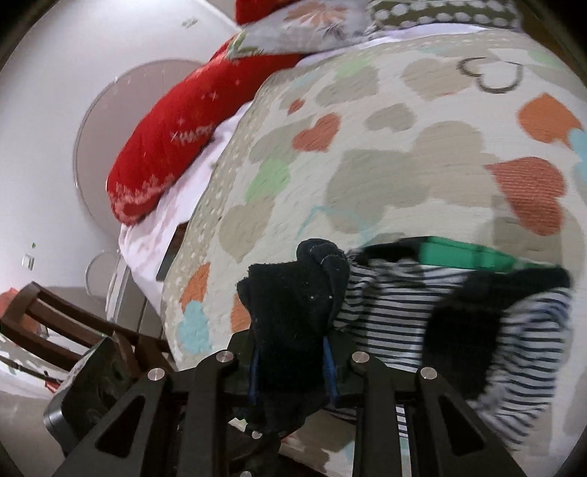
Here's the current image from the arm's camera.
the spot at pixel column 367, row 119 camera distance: 27.7 centimetres
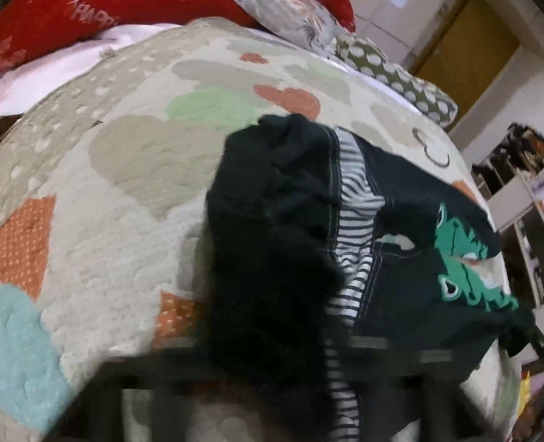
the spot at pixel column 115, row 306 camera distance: 9.7 centimetres
